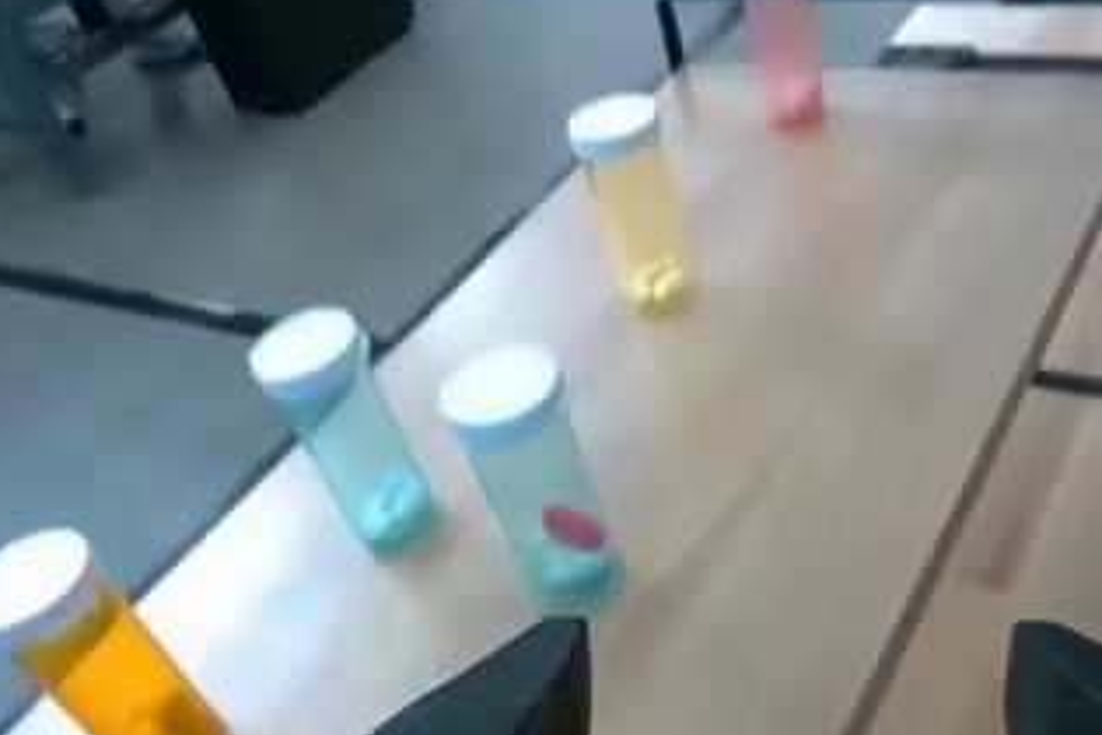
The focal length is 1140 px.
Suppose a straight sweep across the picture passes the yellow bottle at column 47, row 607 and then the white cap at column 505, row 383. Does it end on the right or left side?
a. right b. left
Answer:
a.
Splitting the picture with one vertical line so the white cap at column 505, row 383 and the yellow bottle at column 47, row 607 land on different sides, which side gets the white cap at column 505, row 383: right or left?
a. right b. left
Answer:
a.
